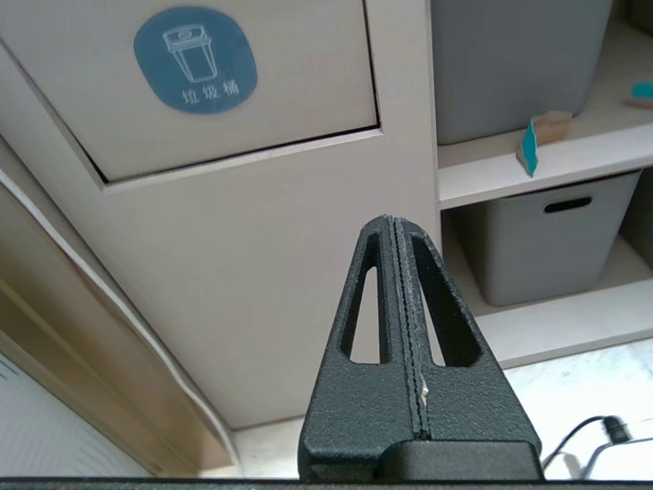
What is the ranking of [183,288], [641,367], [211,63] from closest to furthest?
[211,63]
[183,288]
[641,367]

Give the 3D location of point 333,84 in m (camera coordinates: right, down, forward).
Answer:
(0.007, -0.145, 0.403)

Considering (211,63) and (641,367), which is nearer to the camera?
(211,63)

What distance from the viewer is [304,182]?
0.453 meters

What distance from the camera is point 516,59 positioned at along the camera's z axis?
51.2 centimetres

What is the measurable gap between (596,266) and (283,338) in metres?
0.587

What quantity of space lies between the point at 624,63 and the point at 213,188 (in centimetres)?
66.3

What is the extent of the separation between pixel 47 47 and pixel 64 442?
471mm

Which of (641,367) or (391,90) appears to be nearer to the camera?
(391,90)

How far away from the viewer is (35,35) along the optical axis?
0.342 metres

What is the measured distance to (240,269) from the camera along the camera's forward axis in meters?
0.514

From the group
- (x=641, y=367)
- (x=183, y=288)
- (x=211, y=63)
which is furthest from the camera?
(x=641, y=367)

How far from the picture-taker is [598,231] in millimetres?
714

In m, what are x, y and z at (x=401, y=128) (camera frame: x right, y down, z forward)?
(0.074, -0.115, 0.431)

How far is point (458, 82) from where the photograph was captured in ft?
1.714

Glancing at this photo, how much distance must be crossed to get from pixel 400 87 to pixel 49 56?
0.286m

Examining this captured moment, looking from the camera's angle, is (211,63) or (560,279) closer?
(211,63)

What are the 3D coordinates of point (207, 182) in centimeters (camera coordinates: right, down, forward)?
(-11.3, -6.0, 43.3)

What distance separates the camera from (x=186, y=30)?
355 mm

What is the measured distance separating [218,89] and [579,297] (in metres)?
0.767

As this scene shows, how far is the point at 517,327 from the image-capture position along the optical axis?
2.647ft

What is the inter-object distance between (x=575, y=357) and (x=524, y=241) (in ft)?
0.860

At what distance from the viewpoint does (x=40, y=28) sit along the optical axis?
0.339m
